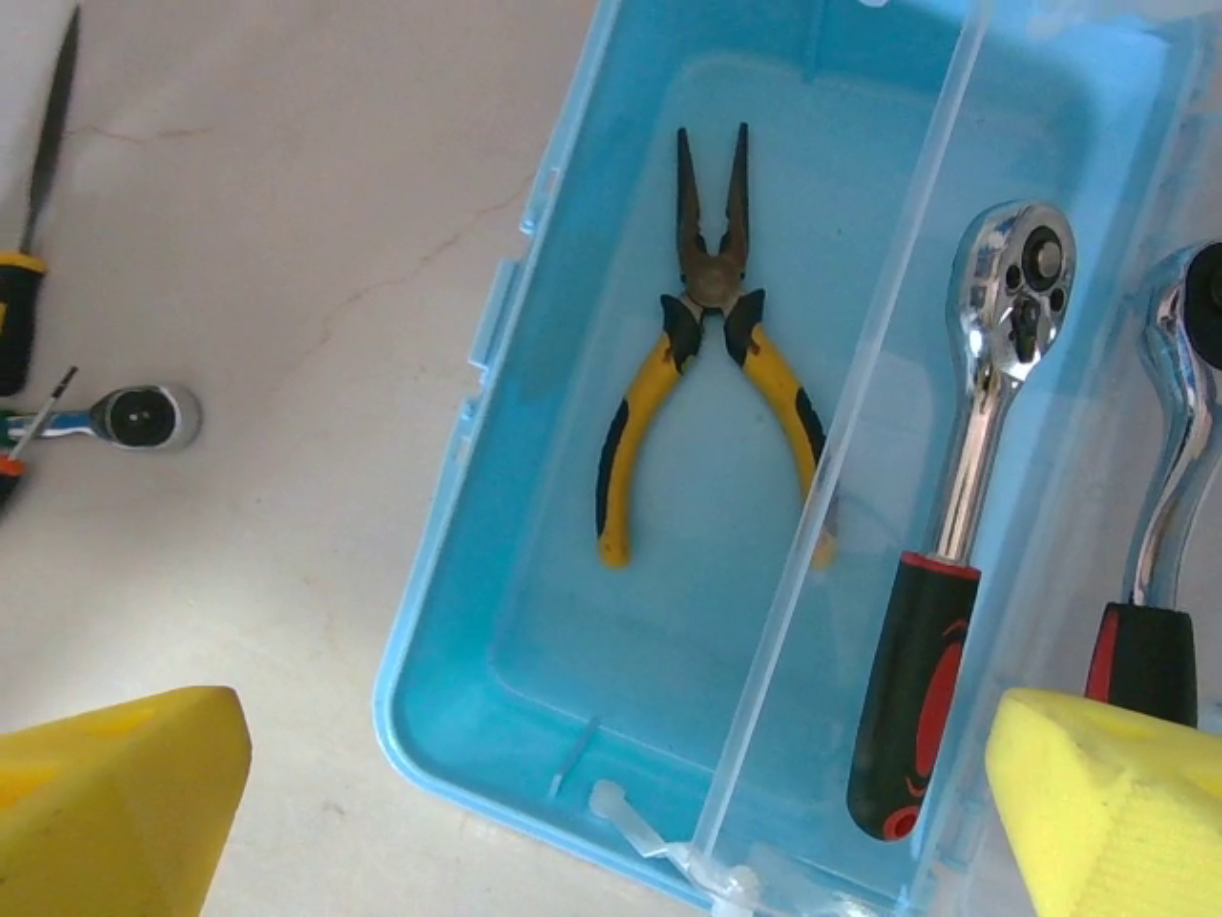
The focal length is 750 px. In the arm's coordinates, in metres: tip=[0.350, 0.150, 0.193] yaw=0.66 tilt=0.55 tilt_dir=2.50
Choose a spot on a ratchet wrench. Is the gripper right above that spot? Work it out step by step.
Ratchet wrench: at (965, 537)
Where the gripper would land: (695, 586)
Offset right in the image ≈ 0.067 m
Offset up in the image ≈ 0.021 m
Image right, in the arm's axes = (cos(yaw), sin(yaw)) = (cos(0.66), sin(0.66)) = (0.790, 0.613)
Image up, in the arm's axes = (-sin(yaw), cos(yaw)) = (-0.613, 0.790)
Move = offset right × image right + offset up × image up = 0.067 × (0.790, 0.613) + 0.021 × (-0.613, 0.790) = (0.040, 0.058) m
Goal = tip + move = (0.350, 0.150) + (0.040, 0.058) = (0.390, 0.208) m
Length of the move = √(0.040² + 0.058²) = 0.070 m
Lined up (within 0.02 m)? 0.070 ≥ 0.02, so no
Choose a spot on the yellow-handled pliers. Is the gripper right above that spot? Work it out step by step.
Yellow-handled pliers: at (713, 285)
Where the gripper would land: (695, 586)
Offset right in the image ≈ 0.008 m
Offset up in the image ≈ 0.104 m
Image right, in the arm's axes = (cos(yaw), sin(yaw)) = (cos(0.66), sin(0.66)) = (0.790, 0.613)
Image up, in the arm's axes = (-sin(yaw), cos(yaw)) = (-0.613, 0.790)
Move = offset right × image right + offset up × image up = 0.008 × (0.790, 0.613) + 0.104 × (-0.613, 0.790) = (-0.057, 0.087) m
Goal = tip + move = (0.350, 0.150) + (-0.057, 0.087) = (0.293, 0.237) m
Length of the move = √((-0.057)² + 0.087²) = 0.104 m
Lined up (within 0.02 m)? 0.104 ≥ 0.02, so no
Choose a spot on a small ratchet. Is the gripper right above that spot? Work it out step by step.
Small ratchet: at (146, 413)
Where the gripper would land: (695, 586)
Offset right in the image ≈ -0.216 m
Offset up in the image ≈ 0.065 m
Image right, in the arm's axes = (cos(yaw), sin(yaw)) = (cos(0.66), sin(0.66)) = (0.790, 0.613)
Image up, in the arm's axes = (-sin(yaw), cos(yaw)) = (-0.613, 0.790)
Move = offset right × image right + offset up × image up = -0.216 × (0.790, 0.613) + 0.065 × (-0.613, 0.790) = (-0.210, -0.081) m
Goal = tip + move = (0.350, 0.150) + (-0.210, -0.081) = (0.140, 0.069) m
Length of the move = √((-0.210)² + (-0.081)²) = 0.225 m
Lined up (within 0.02 m)? 0.225 ≥ 0.02, so no
